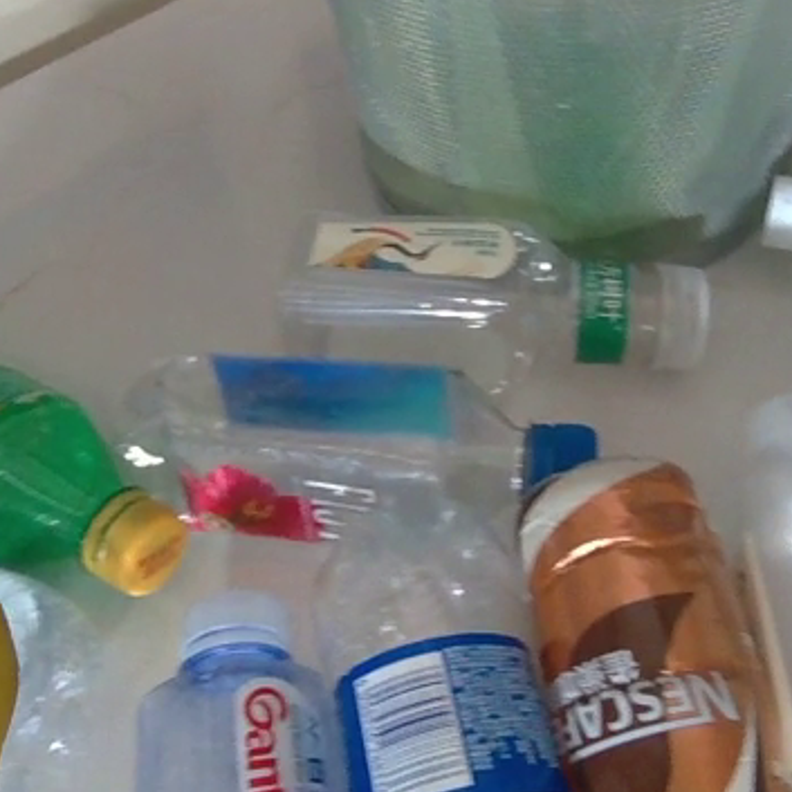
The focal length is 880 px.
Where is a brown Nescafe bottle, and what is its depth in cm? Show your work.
Pixel: (647, 649)
Endpoints: (547, 689), (753, 654)
Apparent size = sqrt((753 - 547)^2 + (689 - 654)^2) = 209 px
Physical size: about 5.3 cm
Distance = focal length * physical size / apparent size = 880 * 5.3 / 209 = 22.3 cm
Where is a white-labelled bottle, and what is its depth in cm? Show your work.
Pixel: (483, 299)
Endpoints: (298, 265), (704, 351)
Apparent size = sqrt((704 - 298)^2 + (351 - 265)^2) = 415 px
Physical size: about 15.6 cm
Distance = focal length * physical size / apparent size = 880 * 15.6 / 415 = 33.1 cm
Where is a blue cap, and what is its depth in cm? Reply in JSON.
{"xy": [557, 447], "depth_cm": 28.8}
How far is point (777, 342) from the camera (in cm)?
36.2
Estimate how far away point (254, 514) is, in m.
0.303
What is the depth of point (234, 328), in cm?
40.2
